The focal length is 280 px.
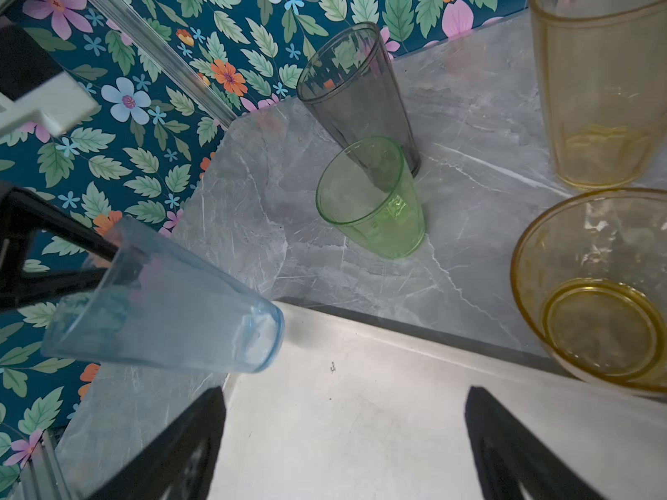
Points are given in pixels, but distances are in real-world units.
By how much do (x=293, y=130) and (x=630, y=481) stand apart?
0.55 meters

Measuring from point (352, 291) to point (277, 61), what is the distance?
499mm

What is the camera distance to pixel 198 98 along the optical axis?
715 millimetres

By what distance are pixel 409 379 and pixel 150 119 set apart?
74.8cm

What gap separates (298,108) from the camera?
550 mm

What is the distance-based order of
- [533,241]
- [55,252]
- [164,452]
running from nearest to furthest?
1. [164,452]
2. [533,241]
3. [55,252]

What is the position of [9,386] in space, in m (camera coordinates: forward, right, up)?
(0.526, -0.573, -0.225)

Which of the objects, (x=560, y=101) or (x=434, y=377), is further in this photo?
(x=434, y=377)

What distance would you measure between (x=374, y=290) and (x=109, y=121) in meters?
0.67

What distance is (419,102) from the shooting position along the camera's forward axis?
363mm

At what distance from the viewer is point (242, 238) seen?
0.47 meters

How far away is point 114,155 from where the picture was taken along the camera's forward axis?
610mm

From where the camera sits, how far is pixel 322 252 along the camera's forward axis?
34.7 cm

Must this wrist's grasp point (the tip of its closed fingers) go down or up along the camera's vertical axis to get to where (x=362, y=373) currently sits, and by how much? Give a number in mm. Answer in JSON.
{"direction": "down", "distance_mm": 55}

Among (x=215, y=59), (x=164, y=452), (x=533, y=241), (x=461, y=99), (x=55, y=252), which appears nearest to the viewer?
(x=164, y=452)

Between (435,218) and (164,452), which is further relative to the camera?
(435,218)

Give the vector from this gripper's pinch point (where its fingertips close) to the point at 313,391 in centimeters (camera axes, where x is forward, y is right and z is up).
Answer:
(17.6, -2.0, -7.9)

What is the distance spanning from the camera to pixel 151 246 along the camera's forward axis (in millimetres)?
178

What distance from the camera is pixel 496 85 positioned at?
304 millimetres

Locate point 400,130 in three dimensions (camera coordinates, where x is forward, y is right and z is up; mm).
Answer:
(261, 64, 106)

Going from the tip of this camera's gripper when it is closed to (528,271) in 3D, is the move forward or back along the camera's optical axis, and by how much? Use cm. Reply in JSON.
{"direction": "forward", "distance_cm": 5.4}

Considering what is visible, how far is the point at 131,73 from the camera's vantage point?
619mm

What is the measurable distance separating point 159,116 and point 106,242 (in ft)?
1.99

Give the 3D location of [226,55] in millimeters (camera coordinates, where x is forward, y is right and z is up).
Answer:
(597, -227, 391)

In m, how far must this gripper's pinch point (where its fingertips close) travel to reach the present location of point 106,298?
0.14

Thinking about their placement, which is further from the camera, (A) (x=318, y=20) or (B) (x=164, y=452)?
(A) (x=318, y=20)

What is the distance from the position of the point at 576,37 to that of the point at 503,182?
0.14 meters
